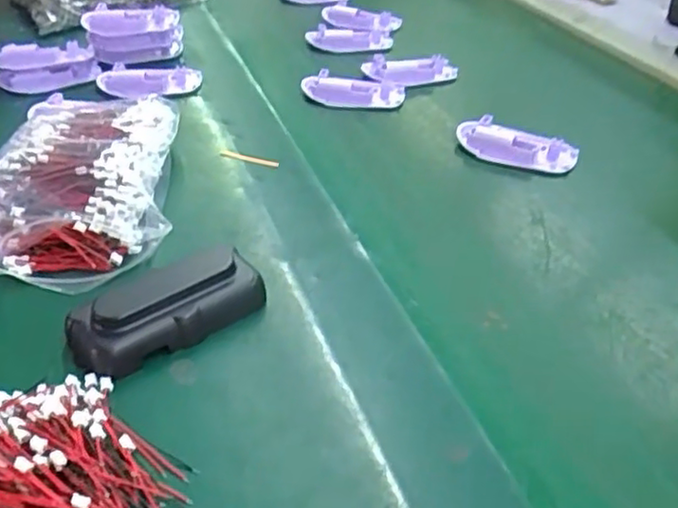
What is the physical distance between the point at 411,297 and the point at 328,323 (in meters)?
0.062

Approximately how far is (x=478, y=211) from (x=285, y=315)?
179mm

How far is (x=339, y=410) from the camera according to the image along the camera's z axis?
0.331 meters

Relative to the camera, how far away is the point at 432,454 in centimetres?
31.0

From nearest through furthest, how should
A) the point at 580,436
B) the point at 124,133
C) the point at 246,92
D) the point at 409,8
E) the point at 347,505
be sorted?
1. the point at 347,505
2. the point at 580,436
3. the point at 124,133
4. the point at 246,92
5. the point at 409,8

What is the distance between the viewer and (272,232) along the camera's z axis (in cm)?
45.7

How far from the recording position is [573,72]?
0.758m

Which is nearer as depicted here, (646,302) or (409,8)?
(646,302)

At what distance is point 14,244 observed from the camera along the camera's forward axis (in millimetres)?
414

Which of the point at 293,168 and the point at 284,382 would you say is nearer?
the point at 284,382

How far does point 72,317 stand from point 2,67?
375 millimetres

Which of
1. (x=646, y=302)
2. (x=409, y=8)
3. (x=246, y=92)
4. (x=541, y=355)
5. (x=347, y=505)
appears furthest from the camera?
(x=409, y=8)

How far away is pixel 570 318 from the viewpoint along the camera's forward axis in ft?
1.294

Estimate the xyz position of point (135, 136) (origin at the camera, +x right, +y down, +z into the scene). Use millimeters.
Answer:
(-147, -85, 480)

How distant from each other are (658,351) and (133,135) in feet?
1.200

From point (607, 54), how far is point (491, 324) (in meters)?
0.472

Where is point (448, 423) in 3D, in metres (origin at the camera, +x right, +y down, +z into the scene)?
(0.051, 0.080, 0.322)

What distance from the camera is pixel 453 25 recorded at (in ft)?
2.890

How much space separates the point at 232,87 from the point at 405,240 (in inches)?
11.79

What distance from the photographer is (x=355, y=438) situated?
12.48 inches

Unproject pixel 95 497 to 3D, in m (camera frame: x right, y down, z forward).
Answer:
(-0.103, 0.103, 0.280)

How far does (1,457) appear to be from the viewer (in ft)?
0.966
